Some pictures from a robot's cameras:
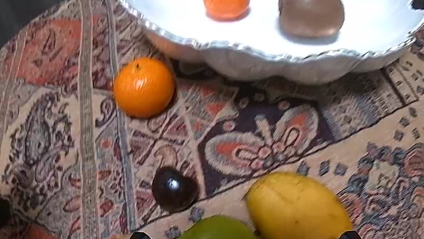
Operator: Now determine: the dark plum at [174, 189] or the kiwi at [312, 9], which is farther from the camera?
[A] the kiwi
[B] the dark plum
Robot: A
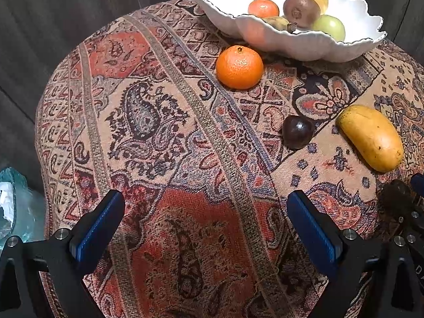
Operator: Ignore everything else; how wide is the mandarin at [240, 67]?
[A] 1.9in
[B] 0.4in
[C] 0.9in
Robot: A
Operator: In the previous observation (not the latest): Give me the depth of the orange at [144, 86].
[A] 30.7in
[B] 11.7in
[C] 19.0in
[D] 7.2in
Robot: D
